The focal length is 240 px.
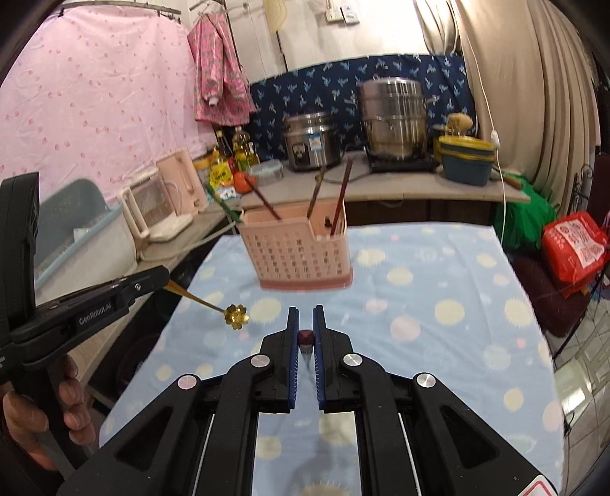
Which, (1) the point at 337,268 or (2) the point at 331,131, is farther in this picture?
(2) the point at 331,131

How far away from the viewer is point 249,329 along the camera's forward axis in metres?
0.39

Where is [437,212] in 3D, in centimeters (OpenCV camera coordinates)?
(48.5, -16.3, 77.4)

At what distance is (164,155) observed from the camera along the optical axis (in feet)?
2.85

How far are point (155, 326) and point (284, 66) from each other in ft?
4.68

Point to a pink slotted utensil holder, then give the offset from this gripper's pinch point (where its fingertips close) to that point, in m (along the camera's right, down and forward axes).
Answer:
[300,255], offset (-0.011, -0.038, 0.275)

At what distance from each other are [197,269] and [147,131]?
0.66 meters

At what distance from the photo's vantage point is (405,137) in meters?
0.74

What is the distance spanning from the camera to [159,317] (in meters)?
0.70

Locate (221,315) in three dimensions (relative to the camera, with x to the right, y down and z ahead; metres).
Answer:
(-0.165, 0.114, 0.429)

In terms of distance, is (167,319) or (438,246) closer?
(438,246)

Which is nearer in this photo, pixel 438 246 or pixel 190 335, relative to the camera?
pixel 190 335

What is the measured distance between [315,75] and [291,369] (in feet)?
4.24

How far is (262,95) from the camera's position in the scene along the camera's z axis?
41.95 inches

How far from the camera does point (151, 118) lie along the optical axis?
74.6 centimetres

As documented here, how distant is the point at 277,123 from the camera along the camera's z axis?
116.5 centimetres

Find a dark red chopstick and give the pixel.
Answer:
(305, 337)

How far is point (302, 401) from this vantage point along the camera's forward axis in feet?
0.87

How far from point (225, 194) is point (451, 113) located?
3.622ft
